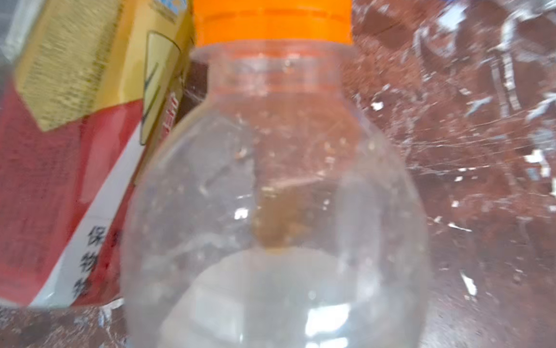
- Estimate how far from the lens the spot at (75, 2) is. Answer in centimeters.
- 12.5 centimeters.
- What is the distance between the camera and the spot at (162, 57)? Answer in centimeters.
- 13.8 centimeters.
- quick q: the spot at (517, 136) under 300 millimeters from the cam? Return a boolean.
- True
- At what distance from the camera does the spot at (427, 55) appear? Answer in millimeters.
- 204 millimeters.
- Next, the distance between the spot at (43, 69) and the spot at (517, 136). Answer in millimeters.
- 259 millimeters.
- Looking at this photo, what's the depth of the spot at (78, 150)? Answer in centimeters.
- 12.2 centimeters.
